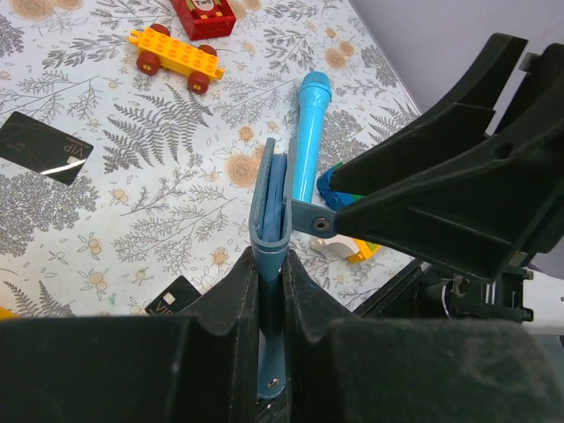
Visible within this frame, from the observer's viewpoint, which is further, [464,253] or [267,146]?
[464,253]

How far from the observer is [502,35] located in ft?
0.580

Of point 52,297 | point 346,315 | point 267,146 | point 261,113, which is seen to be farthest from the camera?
point 261,113

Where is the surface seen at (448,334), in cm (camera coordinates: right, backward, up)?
(1.7, -3.3, -1.2)

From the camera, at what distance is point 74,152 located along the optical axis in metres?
0.378

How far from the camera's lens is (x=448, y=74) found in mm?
607

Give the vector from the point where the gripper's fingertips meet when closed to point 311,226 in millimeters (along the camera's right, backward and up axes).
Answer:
(21, -36, 11)

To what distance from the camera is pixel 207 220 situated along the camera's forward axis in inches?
16.41

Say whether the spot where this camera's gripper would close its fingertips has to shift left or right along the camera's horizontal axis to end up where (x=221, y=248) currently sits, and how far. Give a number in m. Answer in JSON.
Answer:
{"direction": "left", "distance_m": 0.063}

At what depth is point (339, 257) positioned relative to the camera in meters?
0.477

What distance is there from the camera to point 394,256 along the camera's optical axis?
516 millimetres

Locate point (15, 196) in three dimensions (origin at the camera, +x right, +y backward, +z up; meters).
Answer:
(-0.263, -0.344, 0.018)

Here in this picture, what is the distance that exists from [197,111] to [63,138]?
161mm

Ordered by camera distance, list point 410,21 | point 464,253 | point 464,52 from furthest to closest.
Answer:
point 410,21, point 464,52, point 464,253

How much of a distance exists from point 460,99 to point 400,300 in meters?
0.369

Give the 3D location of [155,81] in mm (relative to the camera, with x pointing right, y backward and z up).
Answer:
(-154, -440, 170)

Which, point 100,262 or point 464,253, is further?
point 100,262

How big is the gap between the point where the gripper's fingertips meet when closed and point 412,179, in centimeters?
7.6

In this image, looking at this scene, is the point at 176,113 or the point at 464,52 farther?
the point at 464,52

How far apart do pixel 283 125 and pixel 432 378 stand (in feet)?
1.613

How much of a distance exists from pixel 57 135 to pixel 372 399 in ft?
1.431

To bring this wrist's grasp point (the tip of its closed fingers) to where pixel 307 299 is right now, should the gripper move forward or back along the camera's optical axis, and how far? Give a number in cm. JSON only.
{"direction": "back", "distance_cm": 6.0}

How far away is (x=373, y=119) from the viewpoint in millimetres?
578

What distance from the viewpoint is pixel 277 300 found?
126 mm

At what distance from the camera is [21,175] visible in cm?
35.1

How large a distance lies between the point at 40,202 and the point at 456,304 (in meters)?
0.475
